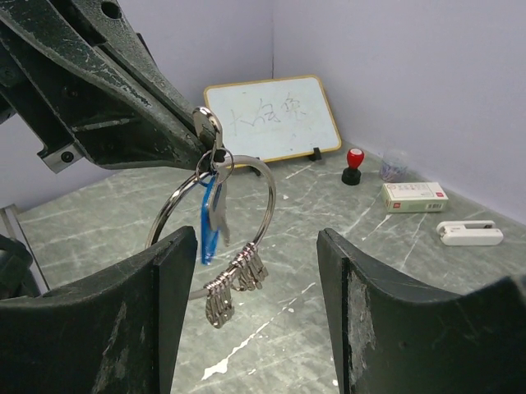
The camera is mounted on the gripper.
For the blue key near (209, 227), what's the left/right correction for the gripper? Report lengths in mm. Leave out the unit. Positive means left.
+24
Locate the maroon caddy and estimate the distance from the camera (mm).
No maroon caddy in this image.
